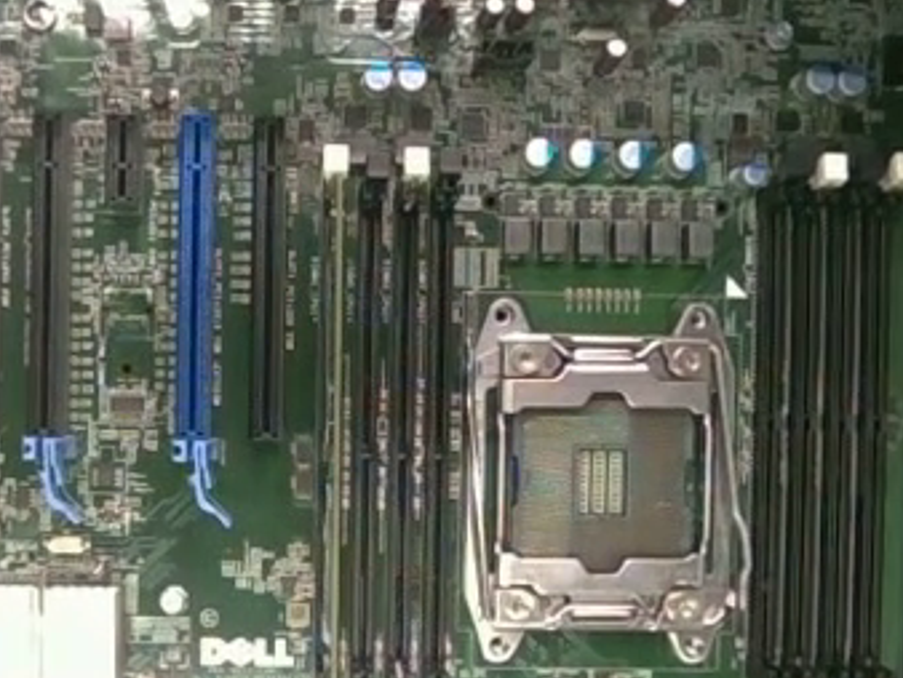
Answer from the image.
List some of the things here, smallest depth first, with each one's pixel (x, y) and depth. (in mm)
- blue expansion slot: [193, 444]; 290 mm
- black expansion slot: [124, 137]; 295 mm
- black expansion slot: [52, 201]; 298 mm
- black expansion slot: [268, 286]; 300 mm
- silver CPU socket: [602, 484]; 300 mm

